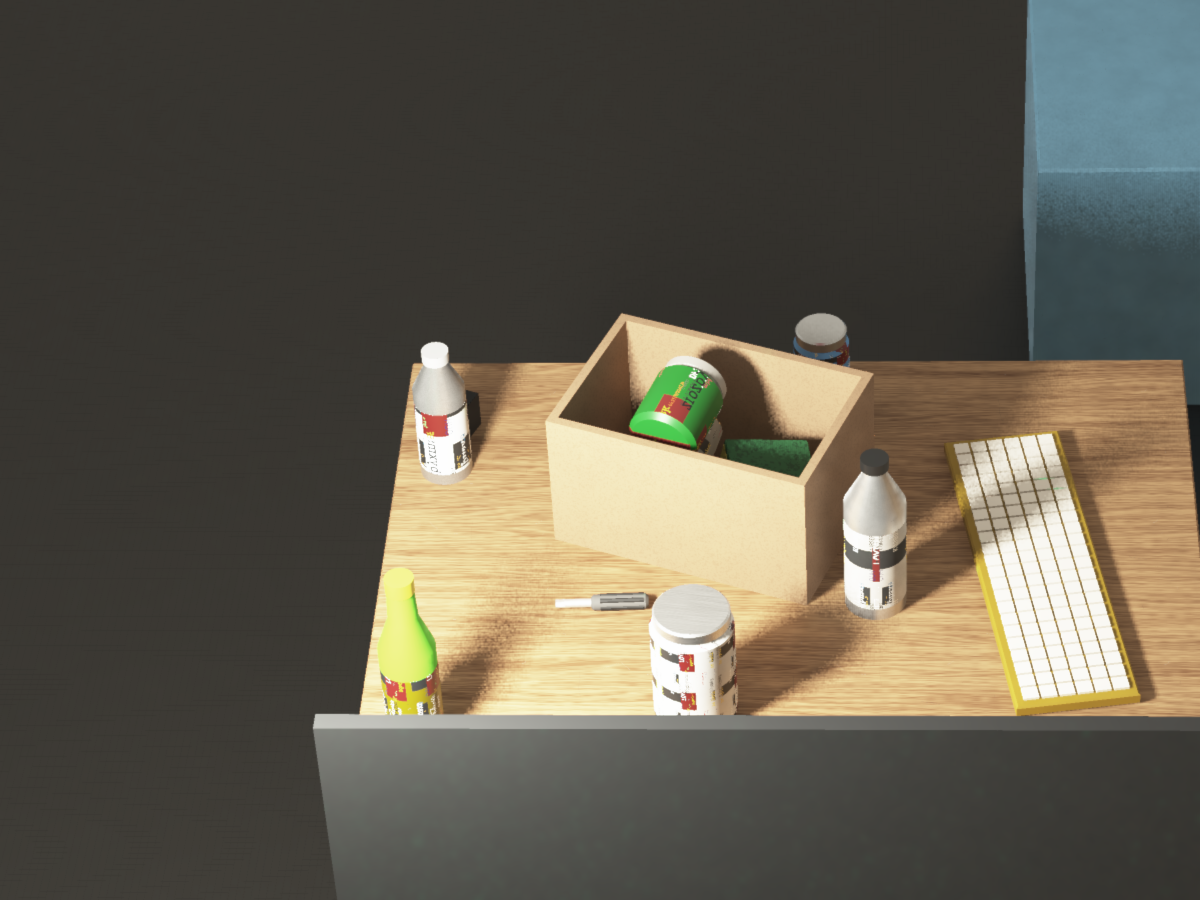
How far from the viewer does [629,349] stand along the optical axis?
4232mm

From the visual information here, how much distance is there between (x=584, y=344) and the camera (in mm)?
5622

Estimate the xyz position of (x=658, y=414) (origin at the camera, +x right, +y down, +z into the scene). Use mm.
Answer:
(62, -38, 4045)

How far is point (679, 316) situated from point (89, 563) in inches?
38.33

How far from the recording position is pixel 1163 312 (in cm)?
533.2

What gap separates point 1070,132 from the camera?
17.224 feet

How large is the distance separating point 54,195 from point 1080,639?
2.479 meters

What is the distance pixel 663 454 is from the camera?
4.036m

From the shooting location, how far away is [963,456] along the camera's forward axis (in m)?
4.235

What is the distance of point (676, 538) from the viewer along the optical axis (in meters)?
4.107

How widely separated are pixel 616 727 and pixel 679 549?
17.06 inches

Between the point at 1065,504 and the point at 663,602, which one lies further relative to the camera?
the point at 1065,504

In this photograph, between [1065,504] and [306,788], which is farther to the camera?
[306,788]

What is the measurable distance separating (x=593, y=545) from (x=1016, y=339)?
5.120 ft

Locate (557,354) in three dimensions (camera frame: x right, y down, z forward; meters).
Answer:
(-0.063, -0.141, 5.607)

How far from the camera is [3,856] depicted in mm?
4877

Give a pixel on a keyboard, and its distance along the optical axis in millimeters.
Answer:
(1040, 574), 4079 millimeters

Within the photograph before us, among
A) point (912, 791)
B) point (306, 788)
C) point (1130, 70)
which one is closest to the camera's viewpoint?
point (912, 791)
